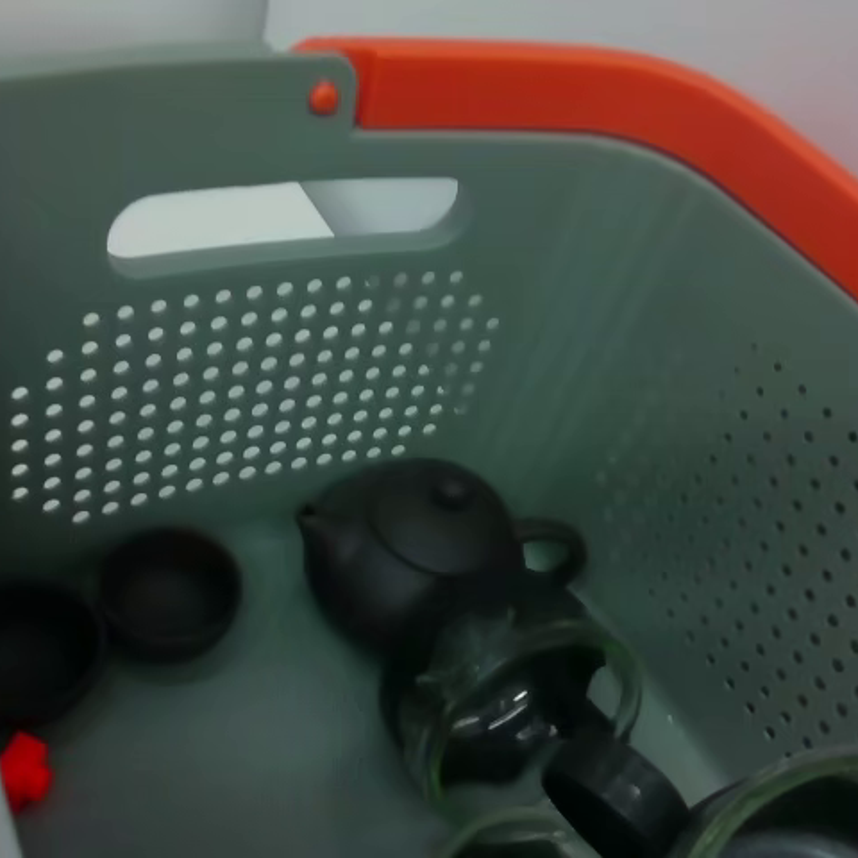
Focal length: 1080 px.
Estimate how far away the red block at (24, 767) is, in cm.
31.3
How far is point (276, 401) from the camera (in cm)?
36.2
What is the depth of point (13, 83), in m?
0.240
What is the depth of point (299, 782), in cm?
34.7
